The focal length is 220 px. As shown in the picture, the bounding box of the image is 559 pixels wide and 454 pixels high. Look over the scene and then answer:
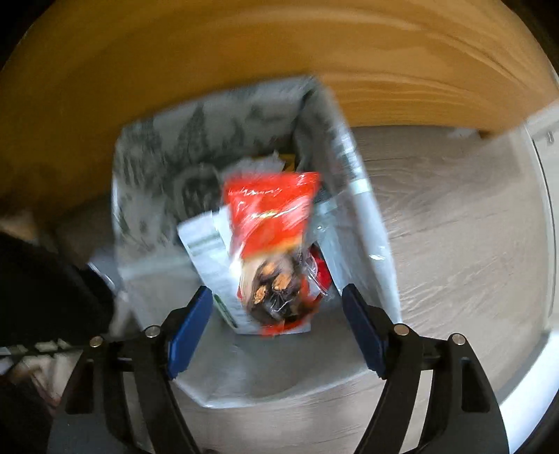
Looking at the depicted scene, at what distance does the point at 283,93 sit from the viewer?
0.147m

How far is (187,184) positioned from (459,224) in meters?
0.476

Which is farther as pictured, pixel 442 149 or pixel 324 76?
pixel 442 149

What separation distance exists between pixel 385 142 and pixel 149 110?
36.7 centimetres

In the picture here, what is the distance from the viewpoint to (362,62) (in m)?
0.127

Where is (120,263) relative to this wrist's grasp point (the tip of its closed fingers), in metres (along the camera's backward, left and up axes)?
(-0.006, 0.126, 0.011)

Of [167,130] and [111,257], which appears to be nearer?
[167,130]

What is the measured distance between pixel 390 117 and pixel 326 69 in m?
0.149

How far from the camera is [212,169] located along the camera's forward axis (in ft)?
0.757

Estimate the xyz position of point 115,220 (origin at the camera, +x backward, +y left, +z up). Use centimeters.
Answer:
(-13.8, 13.1, 0.9)

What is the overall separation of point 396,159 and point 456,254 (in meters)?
0.221

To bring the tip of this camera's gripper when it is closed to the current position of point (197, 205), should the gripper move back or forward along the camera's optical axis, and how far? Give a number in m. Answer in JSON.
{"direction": "forward", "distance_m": 0.100}

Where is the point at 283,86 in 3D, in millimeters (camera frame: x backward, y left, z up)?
(-144, -5, 118)

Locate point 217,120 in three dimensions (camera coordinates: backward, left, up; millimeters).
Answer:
(-159, 50, 95)

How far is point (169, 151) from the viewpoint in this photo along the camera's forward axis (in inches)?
7.09

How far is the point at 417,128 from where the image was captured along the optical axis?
0.327 meters

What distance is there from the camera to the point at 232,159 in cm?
22.6

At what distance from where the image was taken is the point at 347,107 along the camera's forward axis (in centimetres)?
20.0

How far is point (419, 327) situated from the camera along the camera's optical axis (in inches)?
11.51

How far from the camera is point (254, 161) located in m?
0.231

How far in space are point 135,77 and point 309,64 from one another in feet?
0.430

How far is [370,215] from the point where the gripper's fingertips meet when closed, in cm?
7.8

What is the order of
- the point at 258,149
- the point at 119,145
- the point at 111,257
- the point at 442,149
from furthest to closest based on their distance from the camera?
the point at 442,149 > the point at 111,257 > the point at 258,149 > the point at 119,145

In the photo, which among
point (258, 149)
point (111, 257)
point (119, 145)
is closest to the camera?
point (119, 145)

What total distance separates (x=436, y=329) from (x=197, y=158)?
1.572 ft

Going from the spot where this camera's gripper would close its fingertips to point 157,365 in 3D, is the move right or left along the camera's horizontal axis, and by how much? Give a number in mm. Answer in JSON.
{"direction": "left", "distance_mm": 41}

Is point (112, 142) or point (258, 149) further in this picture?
point (258, 149)
